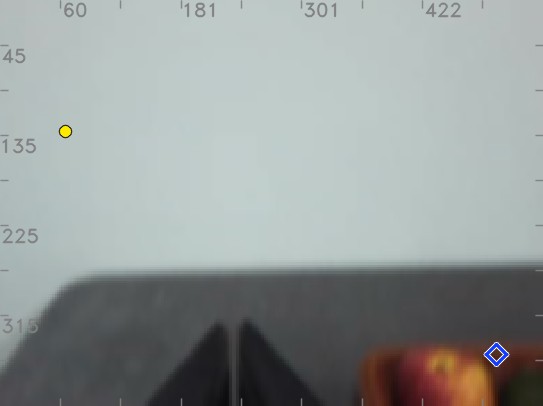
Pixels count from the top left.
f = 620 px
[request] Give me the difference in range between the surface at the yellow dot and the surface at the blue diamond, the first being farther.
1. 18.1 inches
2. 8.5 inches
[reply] 2
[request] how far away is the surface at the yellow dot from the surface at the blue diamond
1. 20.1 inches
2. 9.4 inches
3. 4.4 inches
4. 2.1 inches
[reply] 1
